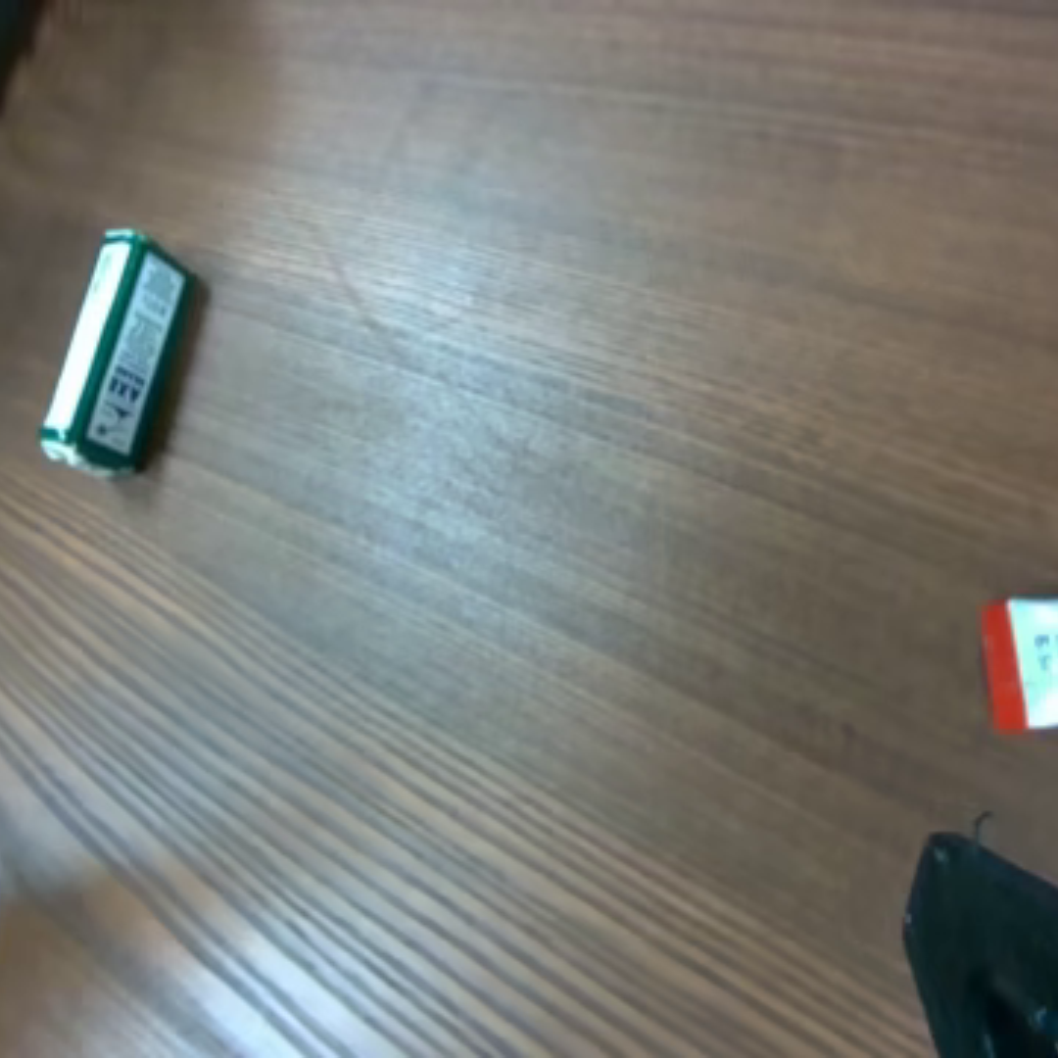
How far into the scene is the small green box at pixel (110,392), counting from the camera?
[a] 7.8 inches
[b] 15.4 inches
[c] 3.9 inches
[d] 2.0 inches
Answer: b
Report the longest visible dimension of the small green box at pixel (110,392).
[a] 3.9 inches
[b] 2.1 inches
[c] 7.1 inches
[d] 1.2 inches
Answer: a
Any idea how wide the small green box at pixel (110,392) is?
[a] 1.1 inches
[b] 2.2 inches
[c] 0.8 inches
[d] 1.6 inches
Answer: d
